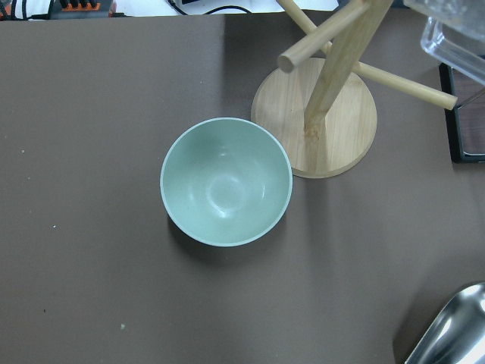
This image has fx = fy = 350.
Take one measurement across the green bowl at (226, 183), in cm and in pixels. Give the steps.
Actual span ~ 13.3 cm
Edges: (160, 182), (292, 182)
Apparent span = 292 - 160 = 132 px
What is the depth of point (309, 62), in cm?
43.4
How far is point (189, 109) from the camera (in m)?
0.432
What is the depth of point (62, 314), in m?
0.385
